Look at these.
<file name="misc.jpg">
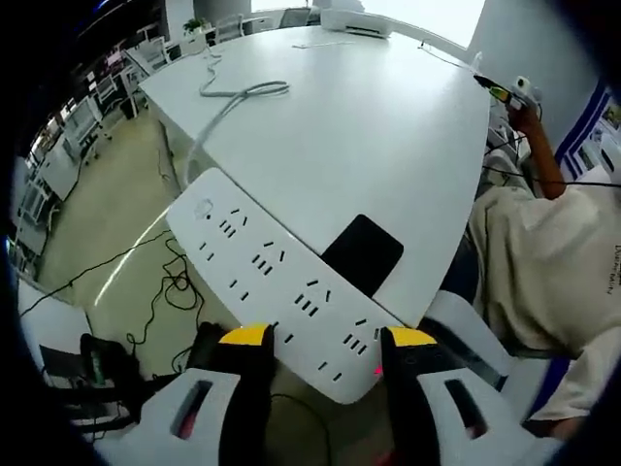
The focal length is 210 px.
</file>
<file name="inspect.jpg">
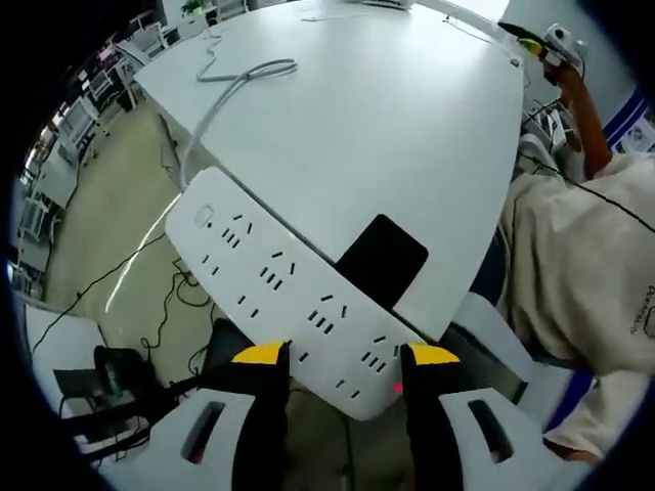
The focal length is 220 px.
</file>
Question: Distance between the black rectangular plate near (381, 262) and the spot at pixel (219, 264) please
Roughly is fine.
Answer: About 11 centimetres.

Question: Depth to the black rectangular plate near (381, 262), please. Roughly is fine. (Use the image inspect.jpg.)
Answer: About 15 centimetres.

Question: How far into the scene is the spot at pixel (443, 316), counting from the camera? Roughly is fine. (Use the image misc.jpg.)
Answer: About 23 centimetres.

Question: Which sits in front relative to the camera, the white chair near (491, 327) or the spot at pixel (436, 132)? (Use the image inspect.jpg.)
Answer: The spot at pixel (436, 132).

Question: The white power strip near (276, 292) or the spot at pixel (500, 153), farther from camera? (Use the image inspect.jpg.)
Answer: The spot at pixel (500, 153).

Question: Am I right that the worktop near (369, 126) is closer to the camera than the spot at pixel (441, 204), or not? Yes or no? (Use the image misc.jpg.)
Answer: No.

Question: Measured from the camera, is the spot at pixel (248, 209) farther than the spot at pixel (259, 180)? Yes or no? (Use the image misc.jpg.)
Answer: No.

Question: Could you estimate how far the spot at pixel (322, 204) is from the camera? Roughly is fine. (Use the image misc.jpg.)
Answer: About 17 centimetres.

